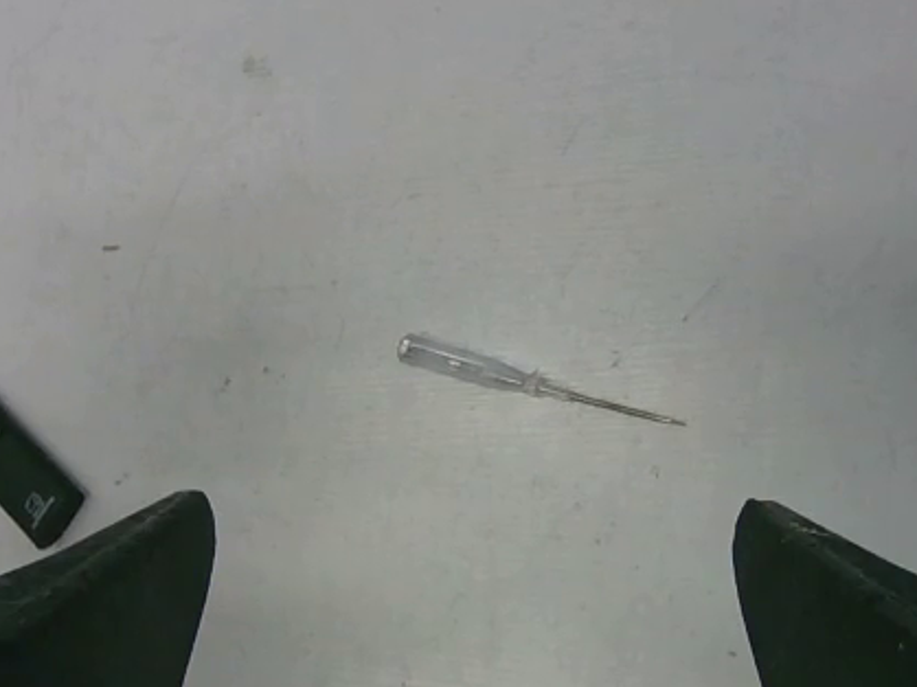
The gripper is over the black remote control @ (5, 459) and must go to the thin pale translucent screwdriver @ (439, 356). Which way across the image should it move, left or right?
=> Right
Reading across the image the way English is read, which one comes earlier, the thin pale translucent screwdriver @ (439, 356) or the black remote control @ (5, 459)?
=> The black remote control
